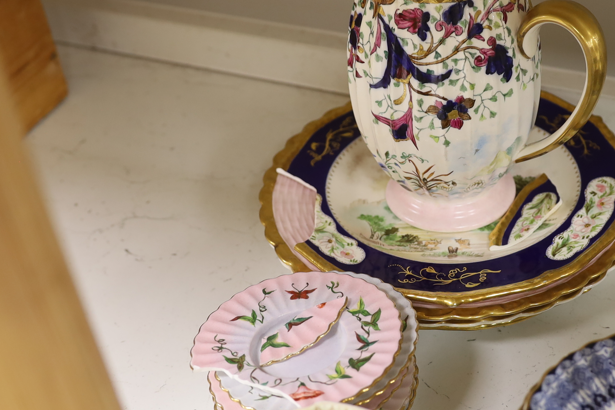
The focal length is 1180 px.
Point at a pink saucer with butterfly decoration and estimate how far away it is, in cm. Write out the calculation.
Location: (304, 336)
Opposite edges: (194, 340), (401, 334)
Span in the image = sqrt((401 - 194)^2 + (340 - 334)^2) = 207 px
Physical span: about 10.0 cm
Distance from the camera = focal length * physical span / span in the image = 1180 * 10.0 / 207 = 57.0 cm
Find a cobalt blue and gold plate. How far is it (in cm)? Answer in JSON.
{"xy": [461, 263], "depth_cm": 64.3}
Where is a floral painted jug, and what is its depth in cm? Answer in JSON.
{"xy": [453, 74], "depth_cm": 60.7}
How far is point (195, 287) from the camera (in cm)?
69.8
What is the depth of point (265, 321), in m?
0.580
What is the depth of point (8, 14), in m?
0.803
